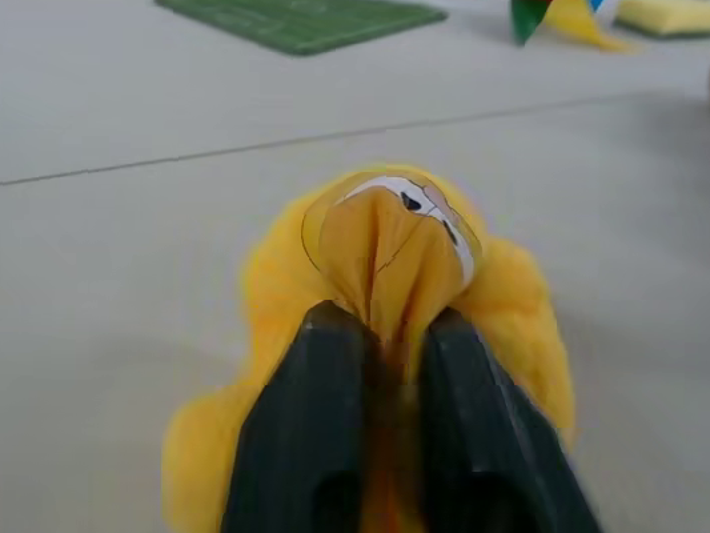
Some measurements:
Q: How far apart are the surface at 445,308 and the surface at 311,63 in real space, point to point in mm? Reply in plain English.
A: About 352 millimetres apart.
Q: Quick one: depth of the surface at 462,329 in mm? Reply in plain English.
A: Depth: 74 millimetres.
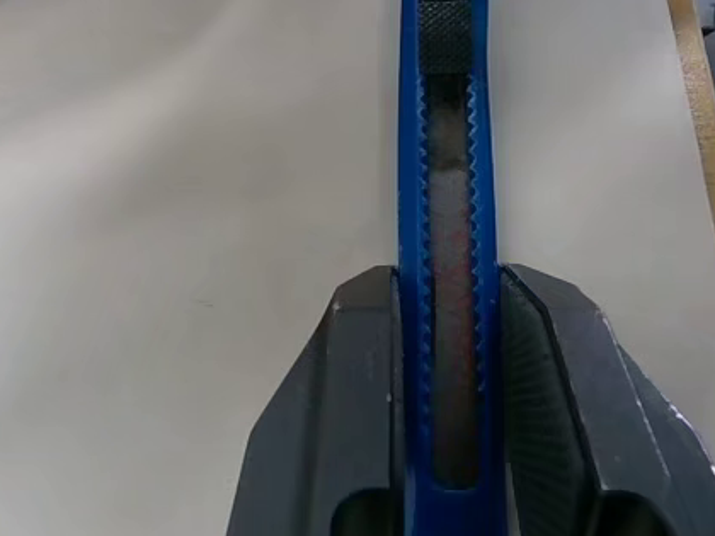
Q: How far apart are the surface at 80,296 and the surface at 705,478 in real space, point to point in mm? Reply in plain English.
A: About 109 millimetres apart.
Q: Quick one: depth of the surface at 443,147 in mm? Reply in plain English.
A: Depth: 104 millimetres.
